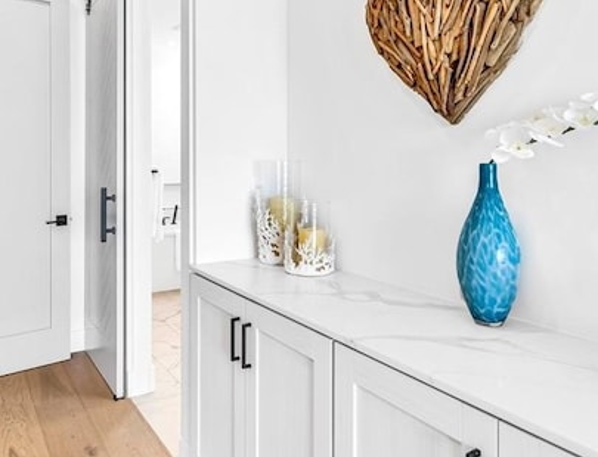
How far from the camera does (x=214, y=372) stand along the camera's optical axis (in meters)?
1.91

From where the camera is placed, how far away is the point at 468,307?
1.27 metres

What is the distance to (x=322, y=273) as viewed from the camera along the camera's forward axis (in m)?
1.85

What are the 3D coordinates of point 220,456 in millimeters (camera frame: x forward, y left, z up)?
(1881, 241, -718)

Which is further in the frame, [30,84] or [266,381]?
[30,84]

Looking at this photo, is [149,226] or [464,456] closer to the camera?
[464,456]

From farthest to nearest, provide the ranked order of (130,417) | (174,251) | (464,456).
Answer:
1. (174,251)
2. (130,417)
3. (464,456)

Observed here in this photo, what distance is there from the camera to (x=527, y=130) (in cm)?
120

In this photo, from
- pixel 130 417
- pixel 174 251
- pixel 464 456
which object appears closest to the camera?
pixel 464 456

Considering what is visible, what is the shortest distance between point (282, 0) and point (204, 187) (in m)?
0.78

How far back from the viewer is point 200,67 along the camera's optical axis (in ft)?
6.57

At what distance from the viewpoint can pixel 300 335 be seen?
4.60 ft

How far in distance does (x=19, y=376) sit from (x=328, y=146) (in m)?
2.37

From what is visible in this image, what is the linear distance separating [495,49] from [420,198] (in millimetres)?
463

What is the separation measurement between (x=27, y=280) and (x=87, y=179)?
0.66m

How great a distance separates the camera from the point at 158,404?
2.89m

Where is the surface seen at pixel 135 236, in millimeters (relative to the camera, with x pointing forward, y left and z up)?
(2897, 795, -35)

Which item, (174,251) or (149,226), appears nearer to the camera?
(149,226)

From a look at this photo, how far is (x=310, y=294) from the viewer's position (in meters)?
1.61

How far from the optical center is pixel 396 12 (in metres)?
1.54

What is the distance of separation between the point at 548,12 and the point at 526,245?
0.52 m

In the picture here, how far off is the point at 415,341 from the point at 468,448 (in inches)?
11.1

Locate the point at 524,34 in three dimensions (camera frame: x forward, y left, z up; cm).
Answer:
(124, -52, 44)
